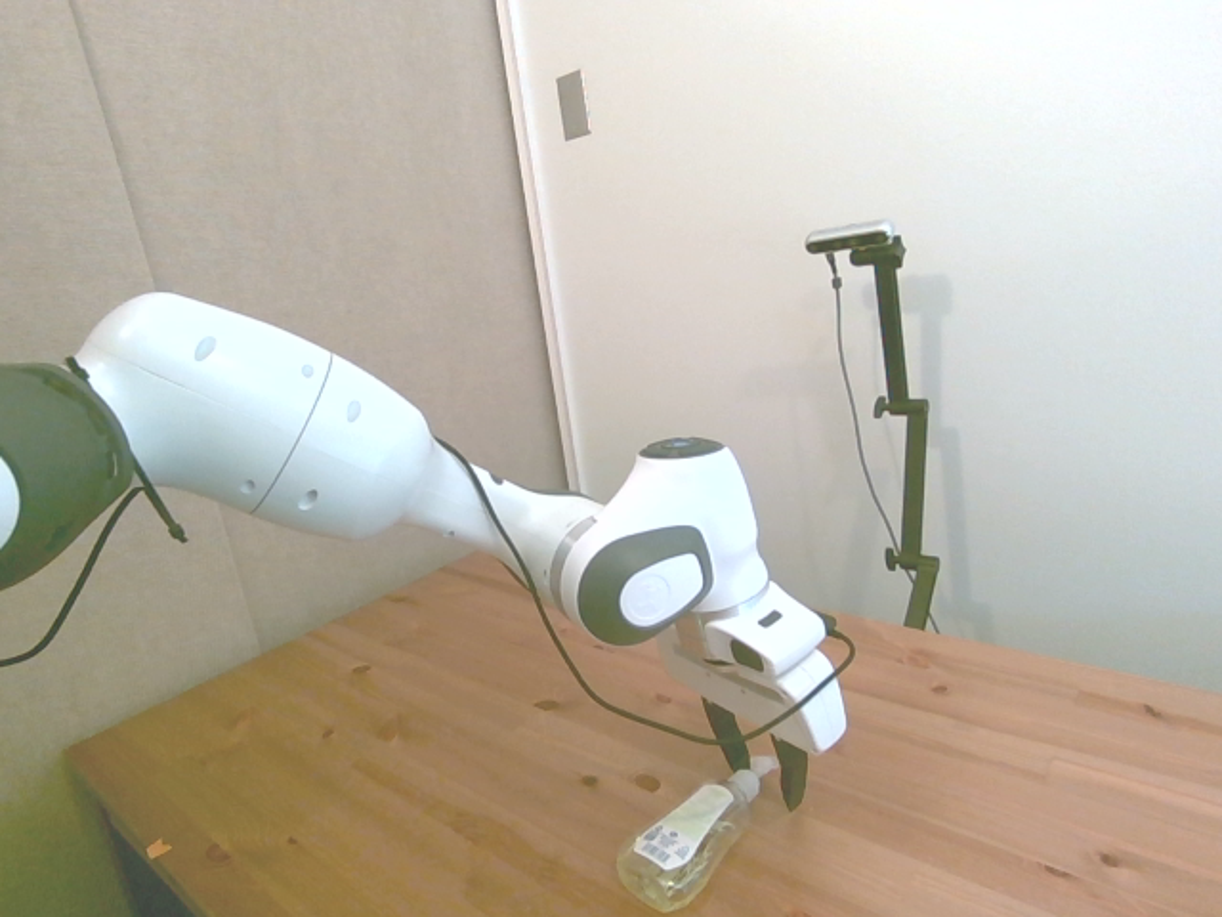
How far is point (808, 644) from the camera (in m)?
0.58
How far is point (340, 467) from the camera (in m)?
0.43
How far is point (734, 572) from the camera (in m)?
0.59
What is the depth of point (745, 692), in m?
0.64
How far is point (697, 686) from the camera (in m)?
0.70
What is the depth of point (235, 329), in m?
0.42
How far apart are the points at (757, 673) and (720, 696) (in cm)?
9.2
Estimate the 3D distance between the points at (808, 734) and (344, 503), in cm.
38.5
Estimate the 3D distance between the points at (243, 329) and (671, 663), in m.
0.48
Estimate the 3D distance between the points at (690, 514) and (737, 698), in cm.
18.9
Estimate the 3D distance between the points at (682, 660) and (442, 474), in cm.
29.6
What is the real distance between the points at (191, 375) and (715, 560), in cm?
37.3
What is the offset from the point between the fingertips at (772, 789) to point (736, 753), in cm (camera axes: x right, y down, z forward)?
-3.1, -2.8, 1.5
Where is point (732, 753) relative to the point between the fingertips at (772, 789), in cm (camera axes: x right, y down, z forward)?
-3.5, -2.9, 1.2
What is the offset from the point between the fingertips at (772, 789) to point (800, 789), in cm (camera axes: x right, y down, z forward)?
1.5, -2.0, -4.5
